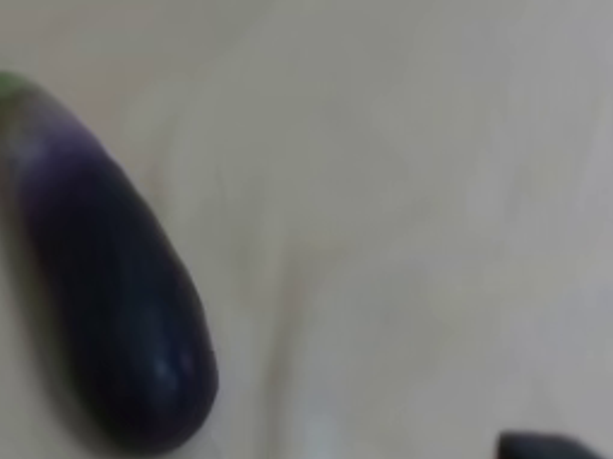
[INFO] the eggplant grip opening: 0.040m
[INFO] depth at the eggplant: 0.414m
